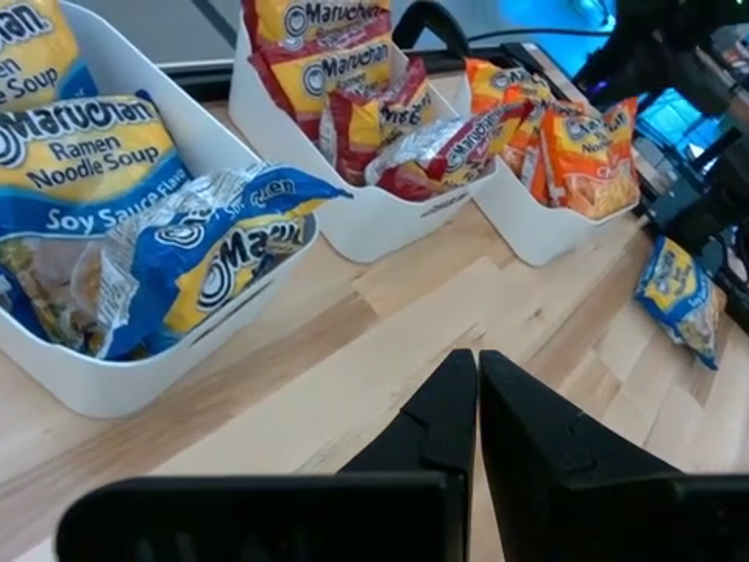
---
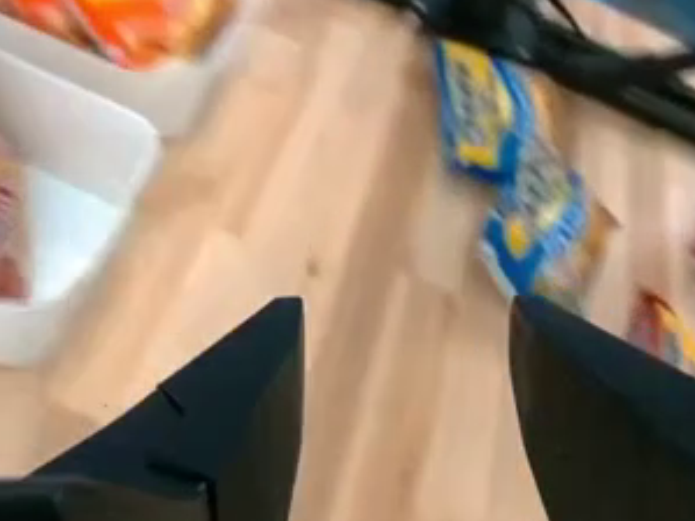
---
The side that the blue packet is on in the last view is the right.
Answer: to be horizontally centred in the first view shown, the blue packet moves right.
